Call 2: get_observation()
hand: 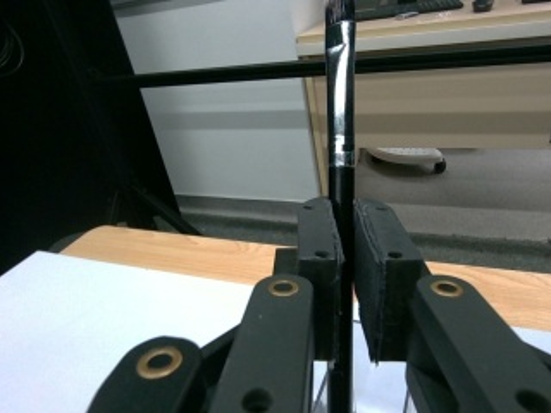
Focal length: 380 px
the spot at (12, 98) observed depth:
130 cm
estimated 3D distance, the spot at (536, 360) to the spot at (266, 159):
155 cm
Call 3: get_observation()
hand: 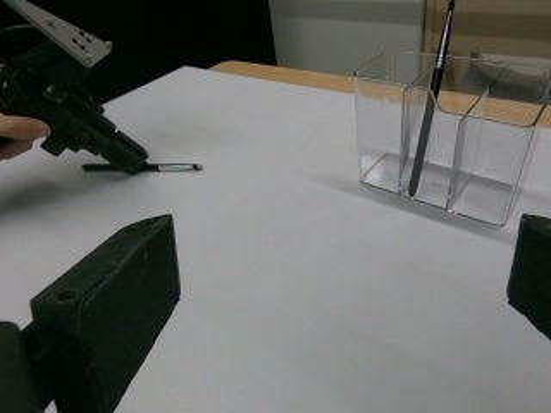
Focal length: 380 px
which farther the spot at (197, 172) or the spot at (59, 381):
the spot at (197, 172)
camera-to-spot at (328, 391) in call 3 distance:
20 cm
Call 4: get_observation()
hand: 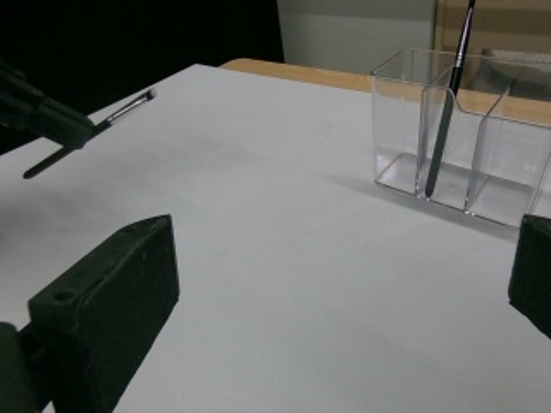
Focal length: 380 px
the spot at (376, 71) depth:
27 cm
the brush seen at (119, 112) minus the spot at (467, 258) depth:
9 cm
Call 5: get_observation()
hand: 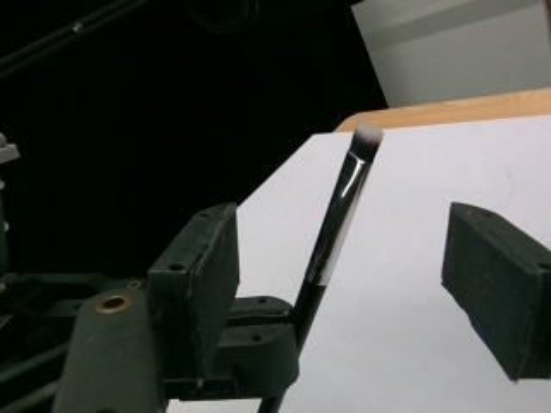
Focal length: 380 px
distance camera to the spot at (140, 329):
6 cm
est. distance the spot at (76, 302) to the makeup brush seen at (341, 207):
11 cm
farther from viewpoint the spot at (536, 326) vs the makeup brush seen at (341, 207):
the makeup brush seen at (341, 207)
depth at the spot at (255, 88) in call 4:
55 cm
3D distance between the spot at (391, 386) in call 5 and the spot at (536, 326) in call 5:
19 cm
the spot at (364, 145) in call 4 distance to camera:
38 cm
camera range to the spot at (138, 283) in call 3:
8 cm
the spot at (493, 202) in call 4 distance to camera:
26 cm
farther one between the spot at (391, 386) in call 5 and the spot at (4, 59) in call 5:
the spot at (4, 59) in call 5
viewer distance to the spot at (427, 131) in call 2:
128 cm
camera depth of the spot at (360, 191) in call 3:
33 cm
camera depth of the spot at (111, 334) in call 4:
7 cm
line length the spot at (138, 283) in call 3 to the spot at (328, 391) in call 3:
16 cm
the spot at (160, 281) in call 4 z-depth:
9 cm
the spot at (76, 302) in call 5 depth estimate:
15 cm
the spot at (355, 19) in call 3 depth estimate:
149 cm
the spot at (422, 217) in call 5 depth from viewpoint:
33 cm
